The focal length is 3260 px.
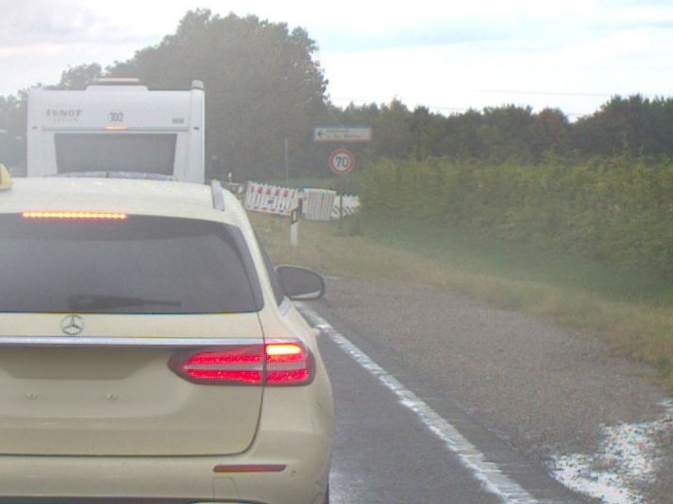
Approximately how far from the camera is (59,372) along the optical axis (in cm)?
1055

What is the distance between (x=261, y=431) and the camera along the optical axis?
10.7m

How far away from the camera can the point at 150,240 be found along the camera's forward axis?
419 inches

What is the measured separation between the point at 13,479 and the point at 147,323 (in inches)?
26.4

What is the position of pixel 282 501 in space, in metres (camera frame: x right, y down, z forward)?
(-0.18, 0.81, 10.61)

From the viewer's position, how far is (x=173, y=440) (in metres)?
10.6

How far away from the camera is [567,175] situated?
61.9 metres

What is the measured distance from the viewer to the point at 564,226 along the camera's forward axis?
61.4 metres

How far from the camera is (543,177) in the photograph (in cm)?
6593

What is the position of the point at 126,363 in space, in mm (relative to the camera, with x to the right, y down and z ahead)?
(-688, 362, 10658)

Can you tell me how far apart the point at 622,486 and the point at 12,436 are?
19.9 ft

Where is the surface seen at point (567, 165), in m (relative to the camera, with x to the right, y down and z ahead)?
(4.41, -1.64, 62.65)

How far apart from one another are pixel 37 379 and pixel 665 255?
125 ft

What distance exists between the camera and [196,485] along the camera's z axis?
416 inches

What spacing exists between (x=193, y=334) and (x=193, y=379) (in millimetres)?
146

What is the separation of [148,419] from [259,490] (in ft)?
1.41

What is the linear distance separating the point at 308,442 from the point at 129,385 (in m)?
0.62

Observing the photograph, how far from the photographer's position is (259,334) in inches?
422
